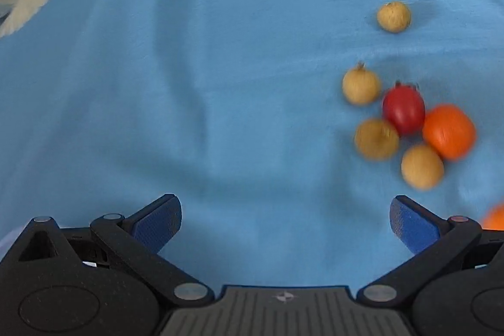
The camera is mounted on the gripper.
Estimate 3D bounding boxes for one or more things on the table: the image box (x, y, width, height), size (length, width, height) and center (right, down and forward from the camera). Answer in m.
1. small yellow-brown fruit: [401, 144, 44, 47], [0.027, 0.023, 0.018], [0.104, 0.004, 0.181] m
2. small yellow-brown fruit: [354, 118, 45, 43], [0.026, 0.024, 0.018], [0.077, -0.015, 0.191] m
3. red tomato: [382, 82, 43, 54], [0.030, 0.027, 0.021], [0.098, -0.034, 0.191] m
4. small yellow-brown fruit: [342, 62, 39, 44], [0.024, 0.024, 0.015], [0.073, -0.053, 0.203] m
5. small yellow-brown fruit: [377, 1, 34, 32], [0.024, 0.019, 0.021], [0.107, -0.111, 0.210] m

